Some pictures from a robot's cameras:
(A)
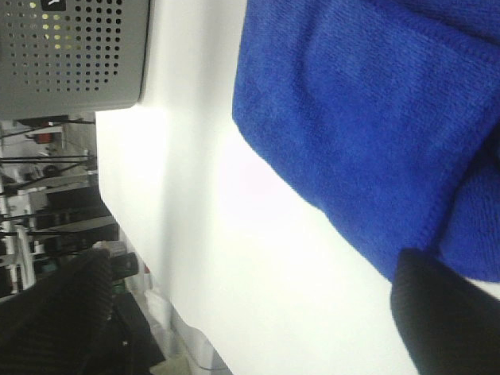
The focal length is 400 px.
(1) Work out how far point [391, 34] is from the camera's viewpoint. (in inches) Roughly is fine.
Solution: 6 inches
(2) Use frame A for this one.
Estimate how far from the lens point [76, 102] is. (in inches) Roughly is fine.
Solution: 18 inches
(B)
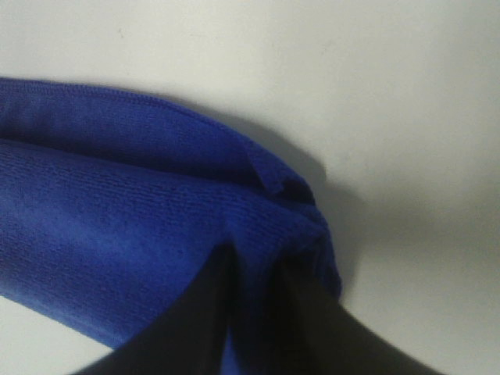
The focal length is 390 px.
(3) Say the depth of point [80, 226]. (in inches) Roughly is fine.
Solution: 6 inches
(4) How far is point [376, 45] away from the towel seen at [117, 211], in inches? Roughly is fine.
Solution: 4 inches
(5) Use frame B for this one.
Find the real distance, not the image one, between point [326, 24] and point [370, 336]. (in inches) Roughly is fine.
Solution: 4 inches
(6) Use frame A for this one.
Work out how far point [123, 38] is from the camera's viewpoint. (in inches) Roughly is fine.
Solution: 17 inches
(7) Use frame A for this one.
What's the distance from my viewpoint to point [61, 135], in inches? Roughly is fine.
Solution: 247 inches
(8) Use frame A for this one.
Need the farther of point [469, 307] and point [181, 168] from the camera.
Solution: point [181, 168]
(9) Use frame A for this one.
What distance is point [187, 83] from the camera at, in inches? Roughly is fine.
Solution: 15 inches
